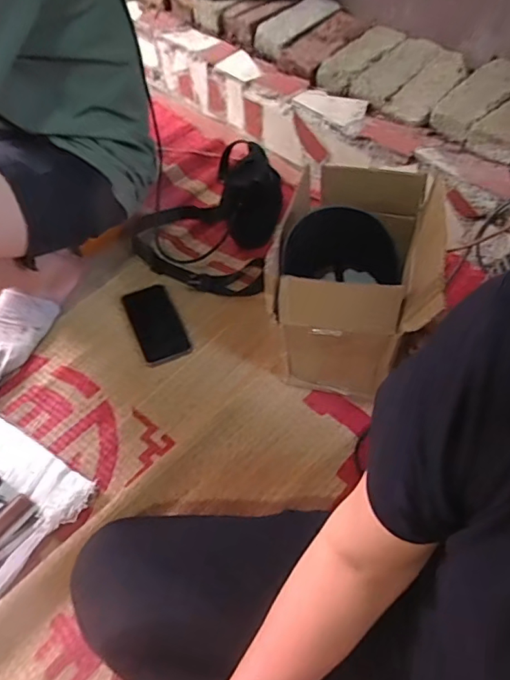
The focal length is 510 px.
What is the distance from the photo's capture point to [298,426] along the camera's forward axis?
71.9 centimetres

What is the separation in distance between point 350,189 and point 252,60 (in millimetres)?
522

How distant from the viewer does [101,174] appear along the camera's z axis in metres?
0.727

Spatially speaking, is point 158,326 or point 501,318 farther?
point 158,326

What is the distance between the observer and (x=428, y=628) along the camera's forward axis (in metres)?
0.365

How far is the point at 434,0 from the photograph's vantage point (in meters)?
1.046

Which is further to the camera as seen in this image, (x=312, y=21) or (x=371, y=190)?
(x=312, y=21)

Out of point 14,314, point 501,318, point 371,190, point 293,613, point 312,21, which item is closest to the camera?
point 501,318

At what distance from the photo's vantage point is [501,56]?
2.988 ft

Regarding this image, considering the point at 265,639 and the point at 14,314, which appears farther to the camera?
the point at 14,314

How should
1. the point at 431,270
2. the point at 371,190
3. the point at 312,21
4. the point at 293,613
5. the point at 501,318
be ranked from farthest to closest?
the point at 312,21
the point at 371,190
the point at 431,270
the point at 293,613
the point at 501,318

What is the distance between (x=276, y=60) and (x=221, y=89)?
12.9 cm

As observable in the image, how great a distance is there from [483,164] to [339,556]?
2.298 ft

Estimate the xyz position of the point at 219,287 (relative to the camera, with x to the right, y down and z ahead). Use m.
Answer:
(-0.060, -0.090, 0.868)

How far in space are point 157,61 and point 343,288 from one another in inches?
36.10

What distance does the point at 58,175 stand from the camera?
677mm

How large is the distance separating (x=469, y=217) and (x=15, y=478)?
78.5cm

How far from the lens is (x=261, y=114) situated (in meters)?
1.061

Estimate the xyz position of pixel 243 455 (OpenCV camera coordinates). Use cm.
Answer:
(-1.5, 15.8, 69.3)

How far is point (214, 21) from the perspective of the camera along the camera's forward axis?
1.138m

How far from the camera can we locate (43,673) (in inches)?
21.73

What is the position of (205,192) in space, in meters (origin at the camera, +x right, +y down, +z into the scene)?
(-0.098, -0.292, 1.009)

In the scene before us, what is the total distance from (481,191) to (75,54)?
0.617 metres
